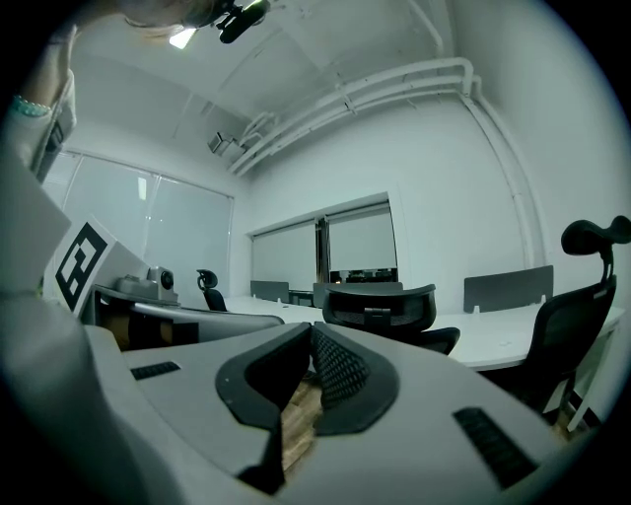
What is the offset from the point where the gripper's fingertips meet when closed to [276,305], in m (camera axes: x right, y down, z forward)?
(-0.410, 0.556, 1.448)

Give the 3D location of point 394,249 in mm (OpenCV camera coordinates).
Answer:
(733, -7, 1269)

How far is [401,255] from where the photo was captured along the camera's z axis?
1.074 m

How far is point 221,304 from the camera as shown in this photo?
1.031m

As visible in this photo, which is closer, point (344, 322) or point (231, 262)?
point (344, 322)

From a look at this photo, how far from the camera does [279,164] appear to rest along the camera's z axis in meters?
2.060

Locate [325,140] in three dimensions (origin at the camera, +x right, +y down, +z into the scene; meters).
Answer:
(0.140, -1.360, 1.616)

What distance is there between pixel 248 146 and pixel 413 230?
8.458 feet

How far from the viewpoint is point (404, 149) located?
110.1 centimetres

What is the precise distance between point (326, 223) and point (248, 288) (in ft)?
5.292

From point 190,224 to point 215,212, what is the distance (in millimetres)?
411

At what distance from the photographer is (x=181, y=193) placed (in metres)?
1.579

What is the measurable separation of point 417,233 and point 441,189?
0.413 meters

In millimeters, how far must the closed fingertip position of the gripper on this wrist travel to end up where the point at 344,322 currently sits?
356

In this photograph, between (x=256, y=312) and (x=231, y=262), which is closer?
(x=256, y=312)

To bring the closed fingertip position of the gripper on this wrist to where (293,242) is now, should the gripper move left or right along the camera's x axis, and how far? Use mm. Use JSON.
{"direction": "left", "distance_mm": 265}

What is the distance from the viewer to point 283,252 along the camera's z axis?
1966mm

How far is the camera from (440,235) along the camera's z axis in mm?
923

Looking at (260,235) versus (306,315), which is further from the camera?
(260,235)

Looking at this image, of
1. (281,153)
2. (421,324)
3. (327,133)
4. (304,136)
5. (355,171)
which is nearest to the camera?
(421,324)

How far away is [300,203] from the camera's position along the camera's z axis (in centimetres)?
172.2

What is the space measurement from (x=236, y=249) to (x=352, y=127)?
7.567ft

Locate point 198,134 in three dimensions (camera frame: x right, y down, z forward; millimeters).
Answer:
(-1858, -1848, 1672)

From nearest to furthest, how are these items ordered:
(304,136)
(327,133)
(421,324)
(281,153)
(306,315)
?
(421,324) → (306,315) → (327,133) → (304,136) → (281,153)

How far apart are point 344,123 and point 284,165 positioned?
0.994 metres

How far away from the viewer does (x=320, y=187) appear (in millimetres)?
1576

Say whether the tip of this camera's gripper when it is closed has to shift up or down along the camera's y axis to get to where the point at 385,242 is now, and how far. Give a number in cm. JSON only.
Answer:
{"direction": "up", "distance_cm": 12.5}
